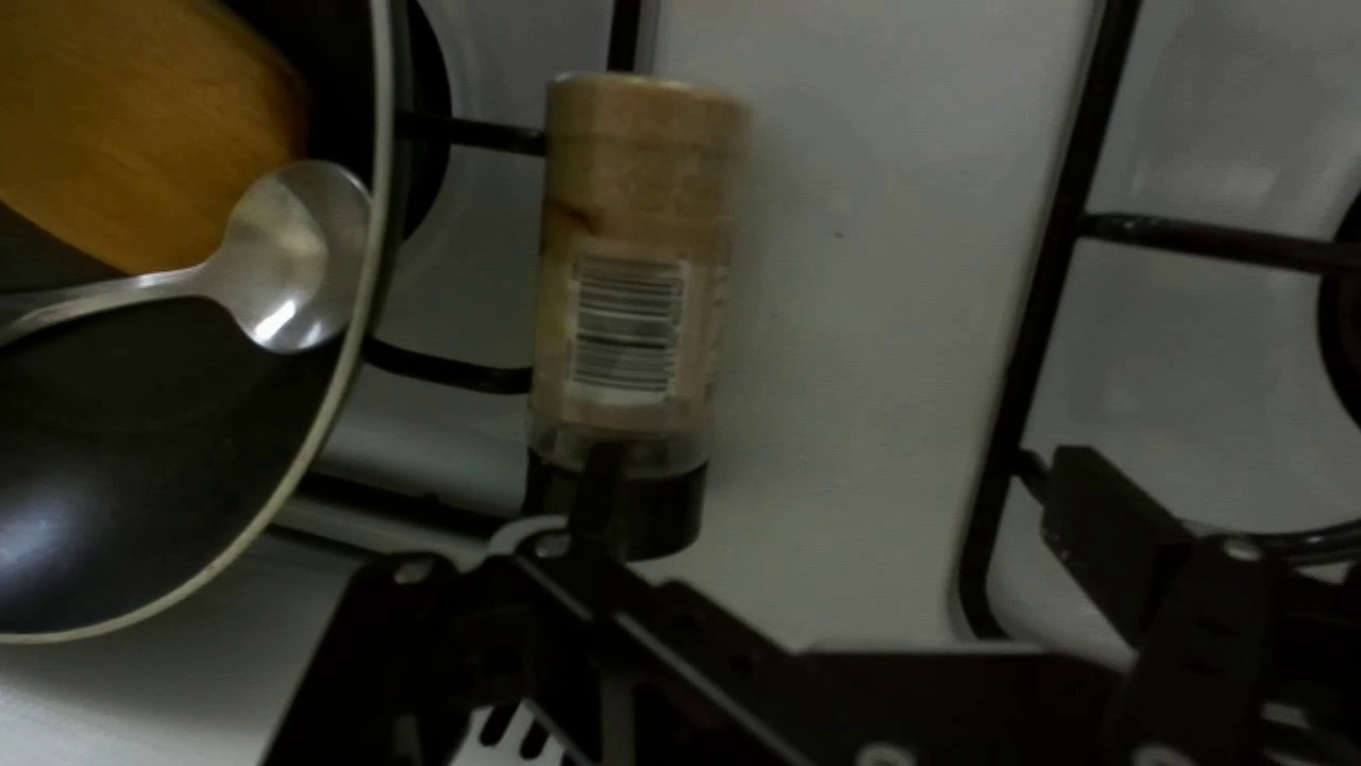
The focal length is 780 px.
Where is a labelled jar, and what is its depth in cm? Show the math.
Pixel: (637, 319)
Opposite edges: (536, 306), (717, 327)
Size in the image = √((717 − 536)² + (327 − 306)²) = 182 px
Actual size ≈ 4.2 cm
Depth = focal length × actual size ÷ size in the image = 780 × 4.2 ÷ 182 = 18.0 cm
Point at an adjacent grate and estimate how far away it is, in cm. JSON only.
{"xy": [480, 135], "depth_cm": 18.5}
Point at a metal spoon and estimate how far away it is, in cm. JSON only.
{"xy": [283, 254], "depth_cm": 17.3}
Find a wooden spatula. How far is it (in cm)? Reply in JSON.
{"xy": [138, 117], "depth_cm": 17.7}
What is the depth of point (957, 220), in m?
0.189
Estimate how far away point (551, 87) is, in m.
0.172
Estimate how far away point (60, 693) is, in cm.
21.4
